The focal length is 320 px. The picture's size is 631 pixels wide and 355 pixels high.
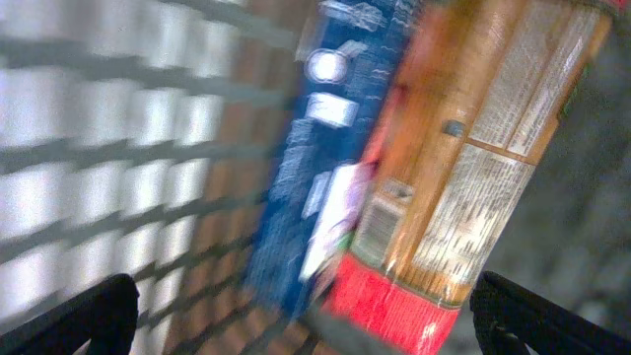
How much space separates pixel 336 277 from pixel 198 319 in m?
0.101

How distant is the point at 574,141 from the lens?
0.189 metres

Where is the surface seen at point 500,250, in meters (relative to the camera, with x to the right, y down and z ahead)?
(0.124, 0.048, 0.214)

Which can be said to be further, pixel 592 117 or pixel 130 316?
pixel 592 117

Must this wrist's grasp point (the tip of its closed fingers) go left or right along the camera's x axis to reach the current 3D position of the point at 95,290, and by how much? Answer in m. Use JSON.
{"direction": "left", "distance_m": 0.052}

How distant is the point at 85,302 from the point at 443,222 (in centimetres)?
17.7

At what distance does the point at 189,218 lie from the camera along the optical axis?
18.7 cm

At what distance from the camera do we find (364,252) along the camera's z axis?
0.729 feet

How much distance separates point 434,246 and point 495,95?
9.4cm

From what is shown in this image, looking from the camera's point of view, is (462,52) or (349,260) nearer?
(462,52)

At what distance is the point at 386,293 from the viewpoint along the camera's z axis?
219mm

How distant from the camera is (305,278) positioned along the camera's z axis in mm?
195

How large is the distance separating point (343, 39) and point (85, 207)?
0.145 meters

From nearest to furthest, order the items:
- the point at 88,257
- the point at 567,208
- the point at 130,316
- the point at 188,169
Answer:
the point at 130,316, the point at 88,257, the point at 188,169, the point at 567,208

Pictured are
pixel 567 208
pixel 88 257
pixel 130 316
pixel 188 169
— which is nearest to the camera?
pixel 130 316

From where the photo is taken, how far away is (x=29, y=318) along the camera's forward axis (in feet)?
0.442

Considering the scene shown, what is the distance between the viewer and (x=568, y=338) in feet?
0.198

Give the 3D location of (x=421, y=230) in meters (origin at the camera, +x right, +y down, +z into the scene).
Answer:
(0.065, 0.032, 0.200)

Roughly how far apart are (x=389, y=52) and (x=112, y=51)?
12.7 centimetres

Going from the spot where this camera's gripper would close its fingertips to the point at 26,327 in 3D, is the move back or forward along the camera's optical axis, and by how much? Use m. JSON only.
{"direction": "back", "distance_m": 0.035}

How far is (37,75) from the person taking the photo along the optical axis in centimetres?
10.8

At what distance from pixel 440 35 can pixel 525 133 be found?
73 millimetres

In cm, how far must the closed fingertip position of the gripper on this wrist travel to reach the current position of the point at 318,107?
10.8

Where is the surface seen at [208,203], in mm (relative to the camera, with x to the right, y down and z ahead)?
(-66, 15, 194)

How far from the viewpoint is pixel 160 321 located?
0.195 metres

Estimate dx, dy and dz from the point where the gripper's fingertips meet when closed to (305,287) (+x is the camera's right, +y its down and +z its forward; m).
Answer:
(-0.006, 0.033, 0.101)

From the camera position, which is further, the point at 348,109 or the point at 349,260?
the point at 349,260
